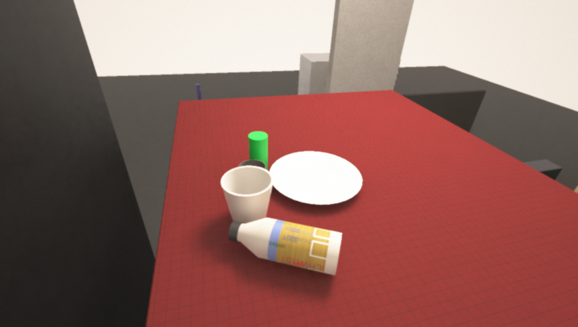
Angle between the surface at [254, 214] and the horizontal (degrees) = 81
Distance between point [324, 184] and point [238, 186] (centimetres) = 17.7
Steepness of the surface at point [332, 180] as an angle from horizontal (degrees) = 0
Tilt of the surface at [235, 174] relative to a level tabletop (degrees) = 80
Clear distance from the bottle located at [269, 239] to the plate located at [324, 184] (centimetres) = 7.9
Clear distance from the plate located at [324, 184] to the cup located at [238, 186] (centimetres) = 3.7
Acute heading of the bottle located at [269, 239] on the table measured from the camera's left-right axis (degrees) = 14
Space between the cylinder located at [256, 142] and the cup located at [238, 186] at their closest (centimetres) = 8.7
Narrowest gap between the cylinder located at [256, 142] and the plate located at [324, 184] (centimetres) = 1.3
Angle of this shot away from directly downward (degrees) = 58
